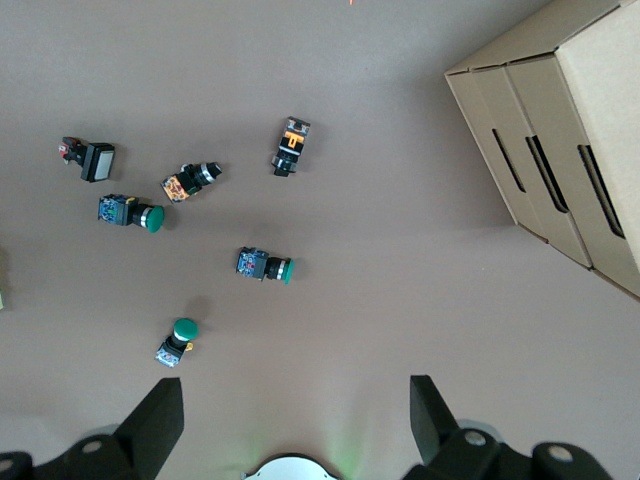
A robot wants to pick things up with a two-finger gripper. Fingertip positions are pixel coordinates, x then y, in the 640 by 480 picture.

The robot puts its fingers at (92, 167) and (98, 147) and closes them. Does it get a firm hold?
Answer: No

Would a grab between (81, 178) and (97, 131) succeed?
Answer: Yes

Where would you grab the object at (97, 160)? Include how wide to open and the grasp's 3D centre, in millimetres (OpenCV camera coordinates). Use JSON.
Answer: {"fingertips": [[86, 183], [104, 131]], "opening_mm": 78, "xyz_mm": [-305, -112, 515]}

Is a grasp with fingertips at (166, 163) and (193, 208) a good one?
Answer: Yes

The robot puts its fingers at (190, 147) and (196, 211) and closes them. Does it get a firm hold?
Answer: Yes

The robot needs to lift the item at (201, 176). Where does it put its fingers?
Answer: [[181, 158], [206, 194]]

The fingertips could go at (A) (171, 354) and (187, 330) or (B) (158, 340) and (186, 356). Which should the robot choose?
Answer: B

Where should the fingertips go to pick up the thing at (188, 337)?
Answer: [[166, 331], [192, 352]]

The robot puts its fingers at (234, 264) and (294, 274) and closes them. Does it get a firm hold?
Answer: Yes

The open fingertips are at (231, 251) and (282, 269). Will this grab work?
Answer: No

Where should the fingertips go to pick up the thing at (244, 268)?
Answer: [[261, 282], [271, 242]]

